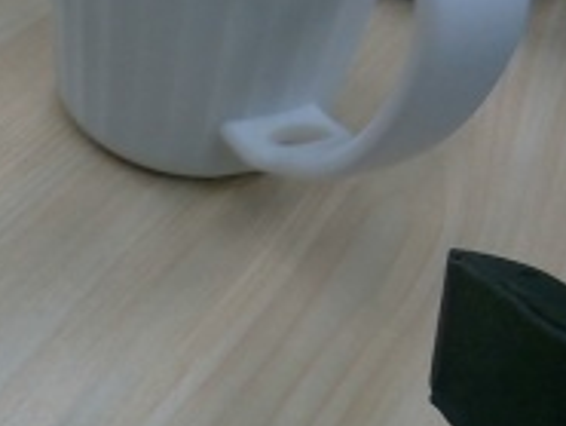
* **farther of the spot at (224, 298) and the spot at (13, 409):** The spot at (224, 298)
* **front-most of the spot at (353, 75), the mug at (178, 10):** The mug at (178, 10)
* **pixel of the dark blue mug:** Not in frame
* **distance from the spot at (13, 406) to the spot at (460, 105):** 11.1 cm
